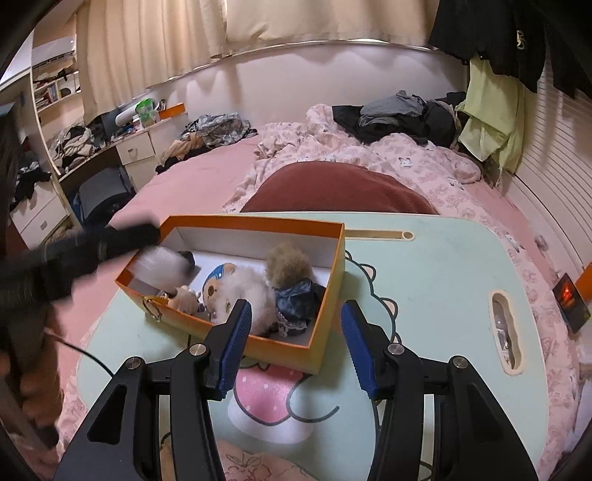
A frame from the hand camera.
Query: How far is it from the orange box at (282, 356) over to the mint-green desk at (426, 281)? Give it in cm. Digits only.
Result: 17.6
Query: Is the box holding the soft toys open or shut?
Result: The box is open at the top.
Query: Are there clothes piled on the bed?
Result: Yes, there are dark and grey clothes heaped on it.
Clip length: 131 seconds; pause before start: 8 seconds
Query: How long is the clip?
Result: 131 seconds
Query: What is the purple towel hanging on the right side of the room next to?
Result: It's yellow-green, not purple, and hangs by the white slatted surface.
Query: Work out how far the brown pompom at (289, 263) is from the pink bed at (192, 178). Give it in cm. Digits only.
Result: 96.6
Query: How much is the distance from the white fluffy toy at (252, 292) to the point at (218, 250)? Give it in cm. Digits only.
Result: 15.7
